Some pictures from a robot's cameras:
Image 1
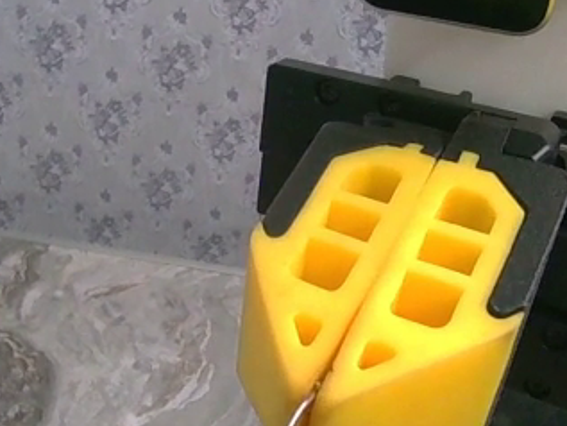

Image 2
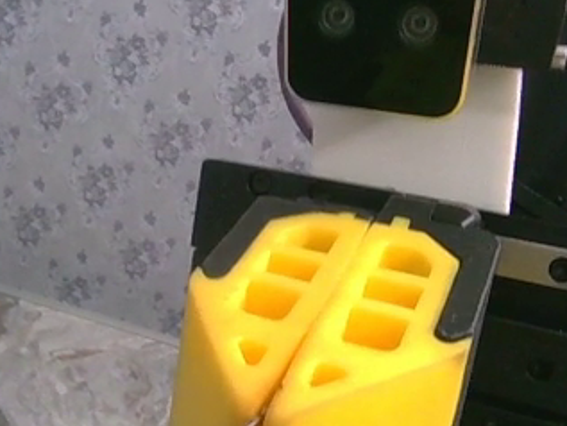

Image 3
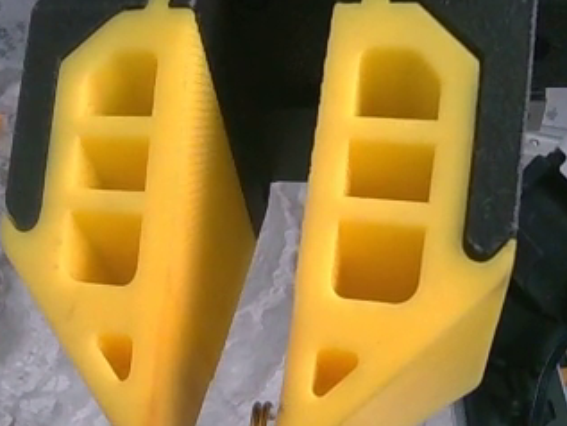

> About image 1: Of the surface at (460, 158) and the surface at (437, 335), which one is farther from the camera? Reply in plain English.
Given the surface at (437, 335) and the surface at (460, 158), the farther one from the lens is the surface at (460, 158).
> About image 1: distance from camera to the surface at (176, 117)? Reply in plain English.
The depth of the surface at (176, 117) is 68 centimetres.
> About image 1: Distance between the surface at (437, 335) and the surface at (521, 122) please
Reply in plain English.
The distance from the surface at (437, 335) to the surface at (521, 122) is 6 centimetres.
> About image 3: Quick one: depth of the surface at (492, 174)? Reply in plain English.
From the lens, the surface at (492, 174) is about 9 centimetres away.
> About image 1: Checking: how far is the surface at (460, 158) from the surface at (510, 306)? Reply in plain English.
Going straight from the surface at (460, 158) to the surface at (510, 306) covers 4 centimetres.
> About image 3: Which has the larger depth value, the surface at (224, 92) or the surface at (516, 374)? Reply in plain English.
Seen from the camera, of the surface at (224, 92) and the surface at (516, 374) the further one is the surface at (516, 374).
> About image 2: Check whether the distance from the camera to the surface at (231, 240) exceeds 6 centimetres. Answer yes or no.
Yes
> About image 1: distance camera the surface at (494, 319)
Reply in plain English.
Along the camera's viewing axis, the surface at (494, 319) is 12 centimetres out.
